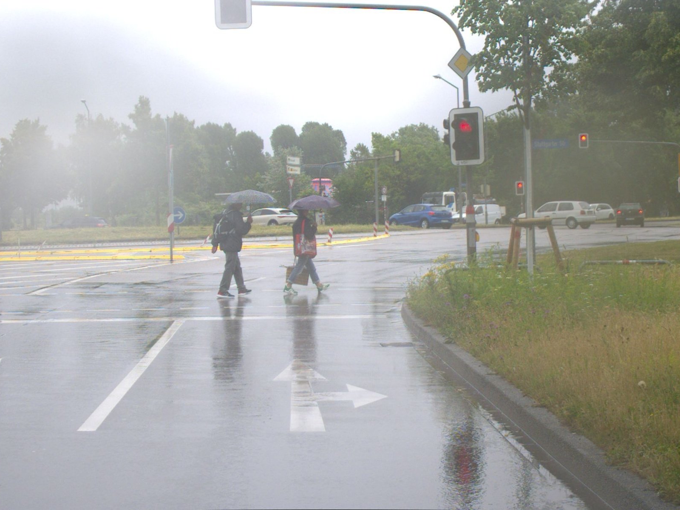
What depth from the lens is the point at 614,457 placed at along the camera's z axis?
27.1ft

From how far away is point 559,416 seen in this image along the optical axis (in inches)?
390

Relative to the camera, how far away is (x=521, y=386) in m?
11.5

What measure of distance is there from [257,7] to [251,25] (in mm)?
318

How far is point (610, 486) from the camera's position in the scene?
7691 mm

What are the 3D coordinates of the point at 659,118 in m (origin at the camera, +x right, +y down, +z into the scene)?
(7.84, -3.32, 35.80)

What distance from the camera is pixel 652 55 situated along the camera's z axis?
31.5 metres

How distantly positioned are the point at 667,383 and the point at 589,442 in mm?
1499

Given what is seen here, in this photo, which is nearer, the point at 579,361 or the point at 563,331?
the point at 579,361

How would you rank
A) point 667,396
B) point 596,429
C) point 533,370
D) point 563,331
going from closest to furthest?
point 596,429, point 667,396, point 533,370, point 563,331

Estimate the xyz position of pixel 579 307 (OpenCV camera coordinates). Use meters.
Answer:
(2.46, 0.54, 14.94)

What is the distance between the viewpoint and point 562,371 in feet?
37.6

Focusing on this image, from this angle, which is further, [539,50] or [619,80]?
[619,80]

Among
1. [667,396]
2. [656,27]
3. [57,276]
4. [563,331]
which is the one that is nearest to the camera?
[667,396]

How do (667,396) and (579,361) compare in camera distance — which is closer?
(667,396)

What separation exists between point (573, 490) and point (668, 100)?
3095 centimetres

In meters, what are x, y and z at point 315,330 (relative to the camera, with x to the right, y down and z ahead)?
(-0.43, 1.30, 25.50)

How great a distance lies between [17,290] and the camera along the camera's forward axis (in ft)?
87.1

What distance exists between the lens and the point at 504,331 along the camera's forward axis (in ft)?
45.2

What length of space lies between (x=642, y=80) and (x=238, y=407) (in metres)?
13.4

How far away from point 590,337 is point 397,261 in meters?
41.6

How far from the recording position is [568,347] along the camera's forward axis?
13.3m

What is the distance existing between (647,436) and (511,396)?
282 centimetres
